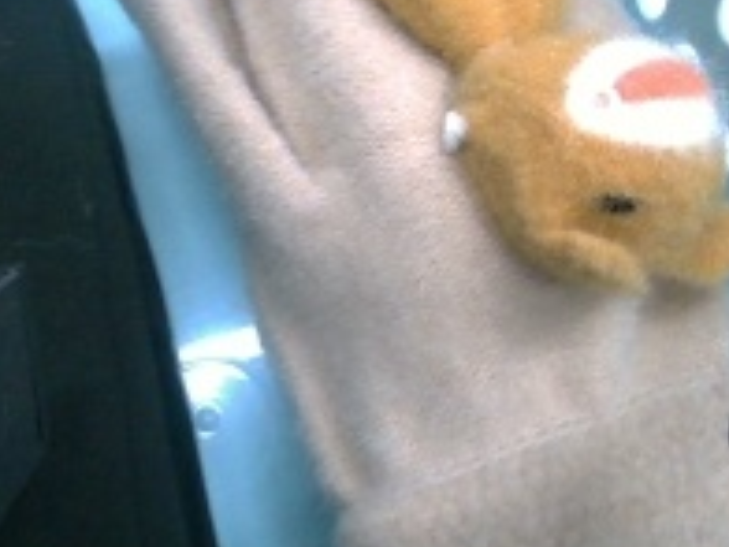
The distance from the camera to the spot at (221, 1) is 14.4 centimetres.
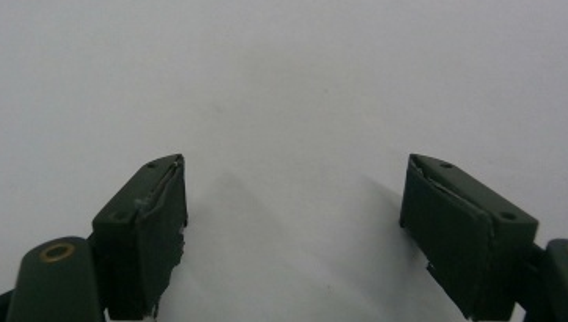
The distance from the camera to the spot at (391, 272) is 10.0 centimetres.
